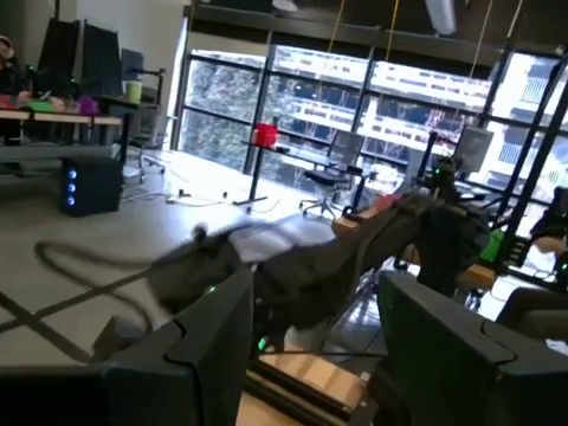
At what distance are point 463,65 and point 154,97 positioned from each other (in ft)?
11.86

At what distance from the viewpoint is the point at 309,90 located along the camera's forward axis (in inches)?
194.03

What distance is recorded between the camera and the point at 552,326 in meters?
1.95

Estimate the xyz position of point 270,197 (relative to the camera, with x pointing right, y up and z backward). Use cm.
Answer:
(-18.9, 22.1, -534.4)

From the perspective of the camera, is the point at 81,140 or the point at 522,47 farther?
the point at 522,47

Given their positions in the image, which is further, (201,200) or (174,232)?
(201,200)

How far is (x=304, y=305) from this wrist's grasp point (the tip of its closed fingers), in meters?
0.27

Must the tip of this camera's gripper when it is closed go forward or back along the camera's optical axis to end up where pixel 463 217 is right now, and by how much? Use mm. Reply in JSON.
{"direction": "forward", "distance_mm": 354}

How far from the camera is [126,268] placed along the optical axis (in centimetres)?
280.0

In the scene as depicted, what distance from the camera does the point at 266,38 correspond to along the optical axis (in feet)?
16.62

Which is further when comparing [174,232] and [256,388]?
[174,232]

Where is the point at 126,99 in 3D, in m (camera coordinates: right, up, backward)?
(-1.613, 1.154, -3.917)

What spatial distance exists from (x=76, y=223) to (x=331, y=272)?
3505 millimetres

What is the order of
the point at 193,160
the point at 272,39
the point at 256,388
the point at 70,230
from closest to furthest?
the point at 256,388
the point at 70,230
the point at 272,39
the point at 193,160

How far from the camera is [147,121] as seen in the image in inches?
190.33

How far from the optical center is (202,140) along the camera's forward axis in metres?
5.53

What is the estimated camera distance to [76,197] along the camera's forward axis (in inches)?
134.48

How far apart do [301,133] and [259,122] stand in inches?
23.03

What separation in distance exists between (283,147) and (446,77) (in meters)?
2.09

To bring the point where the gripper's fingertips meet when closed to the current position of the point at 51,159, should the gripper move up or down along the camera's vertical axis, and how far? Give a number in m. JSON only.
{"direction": "up", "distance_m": 0.500}

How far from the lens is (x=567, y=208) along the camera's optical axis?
1740 mm

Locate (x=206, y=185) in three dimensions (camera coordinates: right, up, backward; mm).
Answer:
(-1055, 377, -5236)

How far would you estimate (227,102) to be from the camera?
209.55 inches

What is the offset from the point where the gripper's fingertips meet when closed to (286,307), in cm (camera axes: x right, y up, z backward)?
(-0.8, -6.9, -25.2)

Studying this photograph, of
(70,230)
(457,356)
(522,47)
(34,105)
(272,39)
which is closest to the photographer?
(457,356)

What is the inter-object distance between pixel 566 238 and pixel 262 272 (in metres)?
1.84

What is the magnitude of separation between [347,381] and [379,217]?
46.8cm
